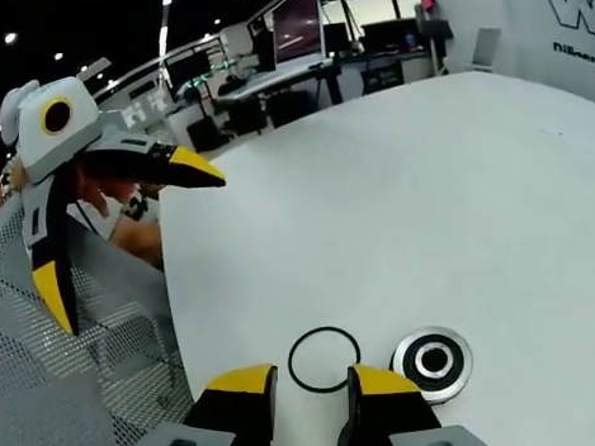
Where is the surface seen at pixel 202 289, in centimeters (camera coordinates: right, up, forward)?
(-8.6, -5.9, 22.4)

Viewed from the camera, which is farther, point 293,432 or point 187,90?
point 187,90

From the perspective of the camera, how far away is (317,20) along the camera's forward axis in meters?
0.51

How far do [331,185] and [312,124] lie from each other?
0.917ft

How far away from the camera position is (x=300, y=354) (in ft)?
0.50

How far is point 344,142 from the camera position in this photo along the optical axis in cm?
40.0

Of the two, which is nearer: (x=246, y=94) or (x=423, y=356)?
(x=423, y=356)

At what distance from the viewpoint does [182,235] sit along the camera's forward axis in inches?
12.35

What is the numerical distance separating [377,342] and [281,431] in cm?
7.7

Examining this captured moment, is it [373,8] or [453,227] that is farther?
[373,8]

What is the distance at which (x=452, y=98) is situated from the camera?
1.619ft

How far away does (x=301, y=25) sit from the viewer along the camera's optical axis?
58.1 centimetres

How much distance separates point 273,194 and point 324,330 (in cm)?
19.8

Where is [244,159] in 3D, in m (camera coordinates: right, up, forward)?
(-0.096, 0.115, 0.467)

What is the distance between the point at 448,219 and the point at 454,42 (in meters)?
2.40

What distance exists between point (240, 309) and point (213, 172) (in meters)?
0.10

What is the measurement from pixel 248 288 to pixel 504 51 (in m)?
2.15

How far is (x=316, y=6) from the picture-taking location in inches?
19.00

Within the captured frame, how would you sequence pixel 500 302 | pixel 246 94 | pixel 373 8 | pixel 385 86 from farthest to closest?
pixel 373 8 → pixel 385 86 → pixel 246 94 → pixel 500 302

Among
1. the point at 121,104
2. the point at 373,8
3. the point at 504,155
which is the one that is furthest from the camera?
the point at 121,104

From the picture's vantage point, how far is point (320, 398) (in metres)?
0.12

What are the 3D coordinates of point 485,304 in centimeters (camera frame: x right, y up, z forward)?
(11.9, -5.1, 13.4)

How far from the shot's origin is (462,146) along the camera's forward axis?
0.30 m
